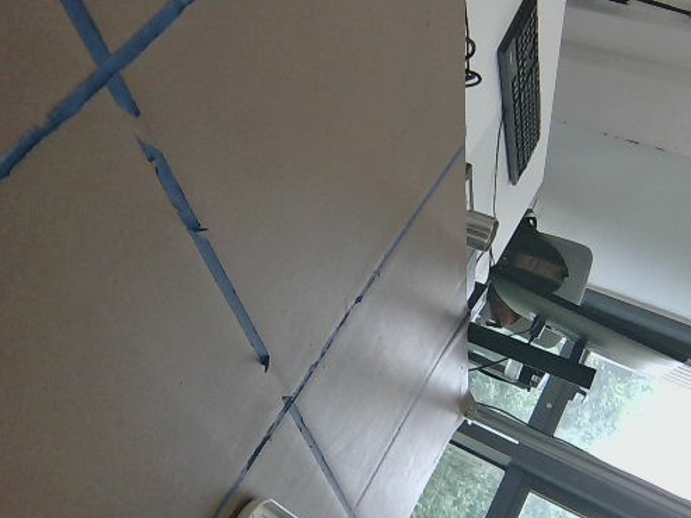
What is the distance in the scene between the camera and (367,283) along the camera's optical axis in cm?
71.8

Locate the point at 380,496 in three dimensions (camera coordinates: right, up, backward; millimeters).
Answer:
(59, -403, -1087)

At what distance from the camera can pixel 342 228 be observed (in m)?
0.621

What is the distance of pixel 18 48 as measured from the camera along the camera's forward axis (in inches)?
11.45

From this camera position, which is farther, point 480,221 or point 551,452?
point 551,452

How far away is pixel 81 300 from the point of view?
0.370 metres

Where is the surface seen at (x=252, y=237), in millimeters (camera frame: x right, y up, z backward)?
(-70, 16, -495)

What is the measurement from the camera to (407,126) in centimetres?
66.7

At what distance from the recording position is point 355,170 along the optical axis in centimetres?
59.9

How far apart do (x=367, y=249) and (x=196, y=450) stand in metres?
0.271

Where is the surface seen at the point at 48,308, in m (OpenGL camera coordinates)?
(-0.158, -0.027, -0.352)

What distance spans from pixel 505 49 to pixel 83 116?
3.088ft

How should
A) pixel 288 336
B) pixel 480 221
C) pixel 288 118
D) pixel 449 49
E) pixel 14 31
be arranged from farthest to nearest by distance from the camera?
1. pixel 480 221
2. pixel 449 49
3. pixel 288 336
4. pixel 288 118
5. pixel 14 31

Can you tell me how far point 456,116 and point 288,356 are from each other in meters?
0.357

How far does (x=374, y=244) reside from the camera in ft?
2.293

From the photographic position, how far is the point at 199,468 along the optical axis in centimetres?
54.2

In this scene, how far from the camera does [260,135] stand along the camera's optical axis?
1.506 feet

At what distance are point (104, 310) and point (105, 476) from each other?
5.09 inches

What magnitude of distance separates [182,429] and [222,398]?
0.046m

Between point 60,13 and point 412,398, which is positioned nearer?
point 60,13

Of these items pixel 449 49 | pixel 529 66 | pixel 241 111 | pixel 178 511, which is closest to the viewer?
pixel 241 111

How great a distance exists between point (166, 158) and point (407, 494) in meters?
1.044

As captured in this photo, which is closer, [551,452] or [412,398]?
[412,398]
